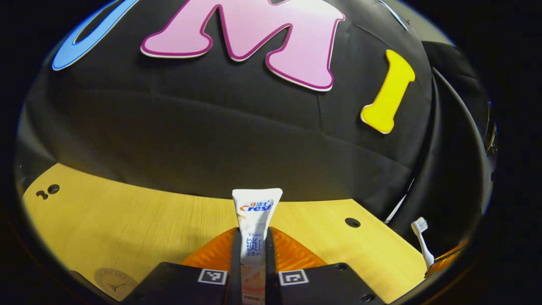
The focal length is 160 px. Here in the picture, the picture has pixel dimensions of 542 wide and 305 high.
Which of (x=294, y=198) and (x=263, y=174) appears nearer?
(x=263, y=174)

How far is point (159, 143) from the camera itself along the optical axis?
0.26 m

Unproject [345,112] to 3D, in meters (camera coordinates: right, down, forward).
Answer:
(0.175, -0.105, 0.339)

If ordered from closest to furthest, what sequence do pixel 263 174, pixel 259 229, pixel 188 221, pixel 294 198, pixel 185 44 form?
1. pixel 259 229
2. pixel 185 44
3. pixel 188 221
4. pixel 263 174
5. pixel 294 198

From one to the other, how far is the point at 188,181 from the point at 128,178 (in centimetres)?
17.1

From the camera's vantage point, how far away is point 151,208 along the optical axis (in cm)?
26.1

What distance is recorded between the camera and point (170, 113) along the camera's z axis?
235mm

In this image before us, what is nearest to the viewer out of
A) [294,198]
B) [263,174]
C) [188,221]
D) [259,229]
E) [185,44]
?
[259,229]

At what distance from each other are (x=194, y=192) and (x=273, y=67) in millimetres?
348

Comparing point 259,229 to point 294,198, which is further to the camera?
point 294,198

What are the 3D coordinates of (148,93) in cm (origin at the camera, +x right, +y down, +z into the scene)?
(-20.7, -12.0, 20.2)

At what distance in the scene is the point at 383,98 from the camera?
356 mm

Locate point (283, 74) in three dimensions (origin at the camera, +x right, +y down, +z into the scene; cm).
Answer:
(2.4, -15.6, 25.6)

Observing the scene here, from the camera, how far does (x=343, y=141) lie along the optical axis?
0.38 m

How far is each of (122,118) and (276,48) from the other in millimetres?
323

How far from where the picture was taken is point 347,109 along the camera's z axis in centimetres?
33.5

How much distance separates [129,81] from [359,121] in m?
0.51

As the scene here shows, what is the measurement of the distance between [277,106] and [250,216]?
22.8cm

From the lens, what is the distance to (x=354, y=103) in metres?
0.34

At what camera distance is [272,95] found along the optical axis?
27.3cm

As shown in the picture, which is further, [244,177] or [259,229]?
[244,177]

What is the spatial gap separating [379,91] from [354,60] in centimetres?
13.0

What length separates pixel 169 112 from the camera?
234 millimetres
